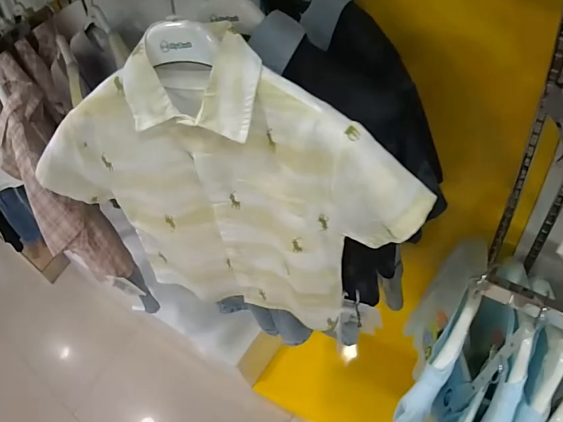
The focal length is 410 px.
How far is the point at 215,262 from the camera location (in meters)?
0.57

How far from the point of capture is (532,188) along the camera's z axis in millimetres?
585

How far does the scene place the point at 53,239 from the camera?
674mm

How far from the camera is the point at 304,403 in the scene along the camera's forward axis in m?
1.20

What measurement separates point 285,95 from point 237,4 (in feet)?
0.40

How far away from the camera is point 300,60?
1.250ft

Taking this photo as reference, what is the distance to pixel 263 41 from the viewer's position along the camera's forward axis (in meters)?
0.37

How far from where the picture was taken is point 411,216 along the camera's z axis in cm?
36.7

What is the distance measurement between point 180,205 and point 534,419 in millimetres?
550

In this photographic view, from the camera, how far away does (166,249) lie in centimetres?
57.8

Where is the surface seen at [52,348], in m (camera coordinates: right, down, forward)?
(-1.059, 0.561, 1.587)

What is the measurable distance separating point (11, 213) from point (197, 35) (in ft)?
4.50

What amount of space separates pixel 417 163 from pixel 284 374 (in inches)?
41.74

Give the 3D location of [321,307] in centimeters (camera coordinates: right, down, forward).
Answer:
(5.3, 12.9, 54.2)

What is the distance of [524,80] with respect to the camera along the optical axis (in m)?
0.48

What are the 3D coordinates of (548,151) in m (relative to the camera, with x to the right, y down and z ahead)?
(0.390, -0.105, 0.521)
